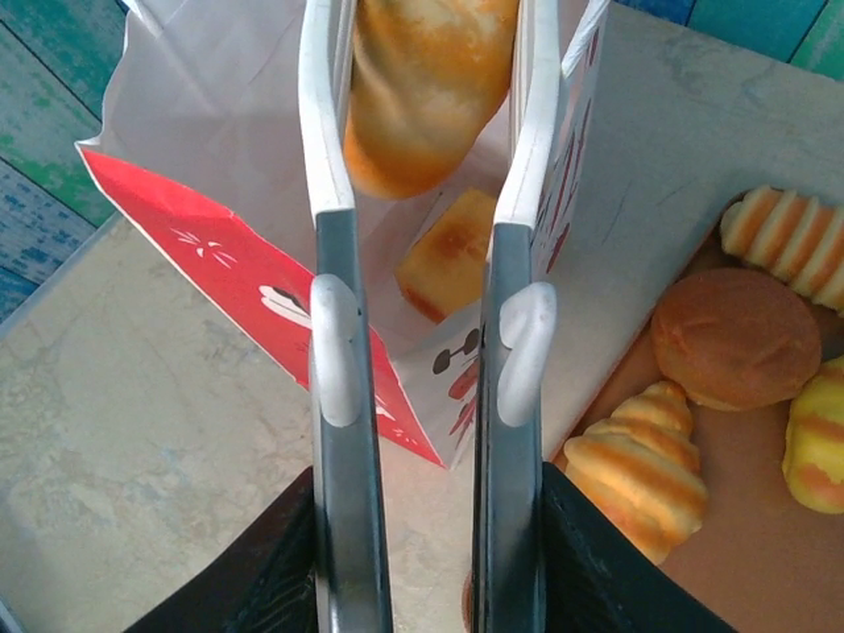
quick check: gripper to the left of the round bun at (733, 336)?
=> yes
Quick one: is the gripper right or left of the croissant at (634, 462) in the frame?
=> left
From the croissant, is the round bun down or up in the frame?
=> up
